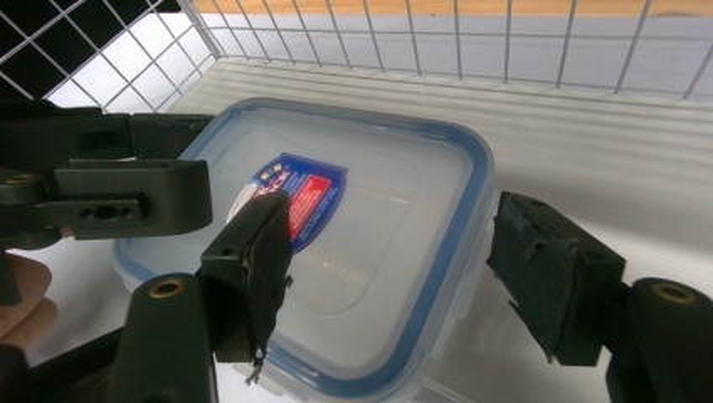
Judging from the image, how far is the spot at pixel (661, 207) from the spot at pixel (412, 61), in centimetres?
15.3 cm.

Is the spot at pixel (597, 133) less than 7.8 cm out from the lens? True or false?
False.

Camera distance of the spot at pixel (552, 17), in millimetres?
220 mm.

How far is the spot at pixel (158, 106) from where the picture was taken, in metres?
0.289 m.

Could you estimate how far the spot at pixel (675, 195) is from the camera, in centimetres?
13.7 cm.

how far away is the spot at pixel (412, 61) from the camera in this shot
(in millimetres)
231 mm.

